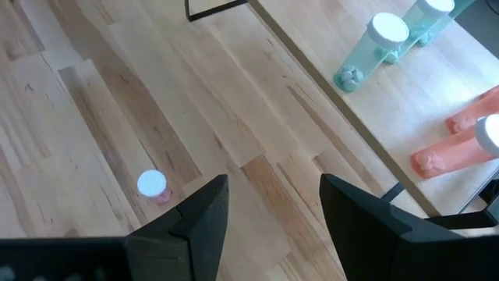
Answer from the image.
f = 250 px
Input: Would tapping the white cap near (x=387, y=26) from the left move it closer to the middle of the image?
Output: No.
Input: Would pushing the white cap near (x=387, y=26) to the right, as seen from the camera, move it toward the pink bottle near (x=468, y=148)?
Output: Yes.
Input: Compared with the spot now at the image centre, does the pink bottle near (x=468, y=148) slip out of the picture later or earlier when the camera turns right?
Output: Later.
